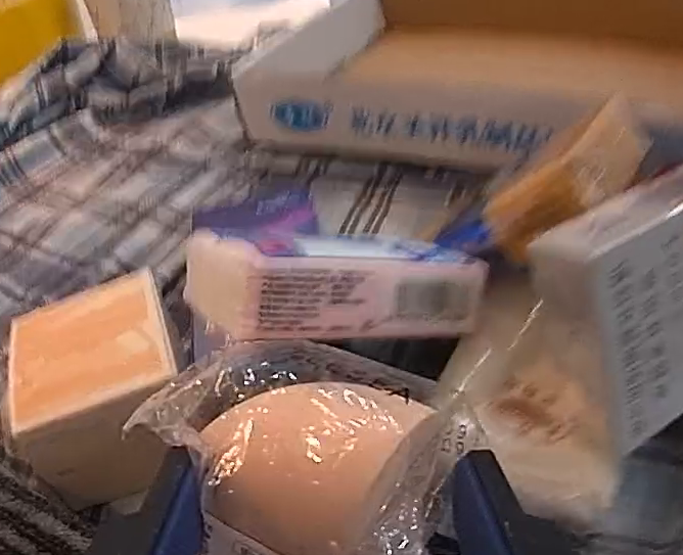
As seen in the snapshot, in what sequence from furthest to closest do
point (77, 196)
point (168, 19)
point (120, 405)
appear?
1. point (168, 19)
2. point (77, 196)
3. point (120, 405)

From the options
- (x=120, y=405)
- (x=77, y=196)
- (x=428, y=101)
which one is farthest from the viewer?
(x=77, y=196)

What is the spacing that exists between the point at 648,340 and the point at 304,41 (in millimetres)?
282

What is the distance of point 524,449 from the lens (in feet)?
0.507

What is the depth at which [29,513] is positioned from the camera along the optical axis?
0.470ft

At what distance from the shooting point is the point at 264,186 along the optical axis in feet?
0.994

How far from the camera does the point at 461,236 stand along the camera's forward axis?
0.634 ft

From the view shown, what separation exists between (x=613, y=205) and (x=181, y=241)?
18.8cm

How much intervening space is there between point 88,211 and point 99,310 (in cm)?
15.1

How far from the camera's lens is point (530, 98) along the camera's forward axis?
236mm

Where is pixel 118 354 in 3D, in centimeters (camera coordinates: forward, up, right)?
(16.7, -2.1, -6.2)

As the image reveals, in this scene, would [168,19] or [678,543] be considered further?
[168,19]

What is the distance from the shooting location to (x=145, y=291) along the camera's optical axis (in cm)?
18.7

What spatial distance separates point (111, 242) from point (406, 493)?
0.220 metres

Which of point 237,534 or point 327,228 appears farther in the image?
point 327,228

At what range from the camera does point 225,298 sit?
0.157 metres

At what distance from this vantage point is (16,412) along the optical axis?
156mm

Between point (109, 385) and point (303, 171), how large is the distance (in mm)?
177

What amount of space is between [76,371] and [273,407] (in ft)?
0.240

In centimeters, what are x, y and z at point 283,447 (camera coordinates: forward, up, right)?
(11.7, -3.3, -1.1)

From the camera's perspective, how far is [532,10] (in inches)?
14.96

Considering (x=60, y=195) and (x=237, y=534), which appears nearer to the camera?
(x=237, y=534)

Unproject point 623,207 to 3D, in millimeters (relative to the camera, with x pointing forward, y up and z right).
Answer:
(141, 17, 68)
